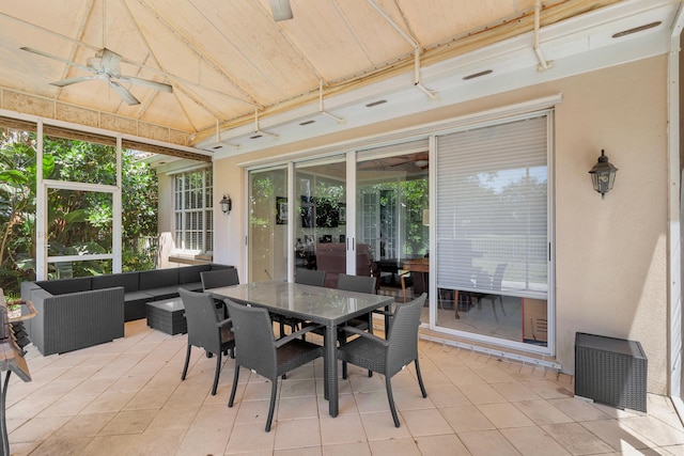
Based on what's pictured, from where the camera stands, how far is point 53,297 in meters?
3.51

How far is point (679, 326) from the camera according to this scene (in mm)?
2635

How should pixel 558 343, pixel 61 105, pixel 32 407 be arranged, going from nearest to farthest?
pixel 32 407, pixel 558 343, pixel 61 105

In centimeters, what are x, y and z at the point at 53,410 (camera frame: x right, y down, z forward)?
(-224, 142, 250)

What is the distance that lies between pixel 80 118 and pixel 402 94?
501 cm

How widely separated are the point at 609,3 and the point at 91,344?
6046 millimetres

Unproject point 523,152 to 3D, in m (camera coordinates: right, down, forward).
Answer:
(1.95, -0.82, 3.46)

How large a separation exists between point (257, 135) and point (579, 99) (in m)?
4.46

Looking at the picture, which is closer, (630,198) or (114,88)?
(630,198)

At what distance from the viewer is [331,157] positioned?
5137 mm

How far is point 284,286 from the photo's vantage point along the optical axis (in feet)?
12.0

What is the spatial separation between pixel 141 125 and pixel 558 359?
703 centimetres

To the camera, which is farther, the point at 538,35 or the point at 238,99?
the point at 238,99

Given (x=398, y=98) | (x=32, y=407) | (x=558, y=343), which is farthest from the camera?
(x=398, y=98)

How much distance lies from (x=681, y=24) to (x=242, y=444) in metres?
4.45

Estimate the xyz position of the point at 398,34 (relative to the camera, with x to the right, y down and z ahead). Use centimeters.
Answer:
(58, -200, 332)

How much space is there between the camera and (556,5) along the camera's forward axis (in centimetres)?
267

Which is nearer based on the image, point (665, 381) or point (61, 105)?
point (665, 381)

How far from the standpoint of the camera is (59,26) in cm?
380

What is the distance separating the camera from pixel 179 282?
5.79 m

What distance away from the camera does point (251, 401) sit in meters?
2.66

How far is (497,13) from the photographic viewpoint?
2900 millimetres

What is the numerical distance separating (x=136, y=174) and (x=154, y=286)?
3021mm
